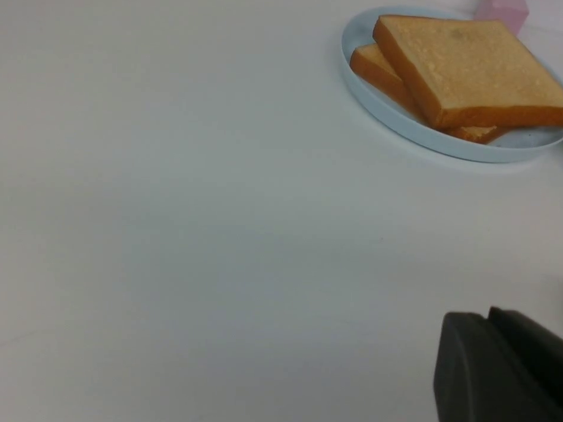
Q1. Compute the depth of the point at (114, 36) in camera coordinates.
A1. Around 38.0 cm

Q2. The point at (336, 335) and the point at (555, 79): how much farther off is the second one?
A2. Around 17.8 cm

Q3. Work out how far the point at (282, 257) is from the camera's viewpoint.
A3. Around 27.2 cm

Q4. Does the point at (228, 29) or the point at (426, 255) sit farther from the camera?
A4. The point at (228, 29)

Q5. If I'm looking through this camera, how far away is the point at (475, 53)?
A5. Around 39.2 cm

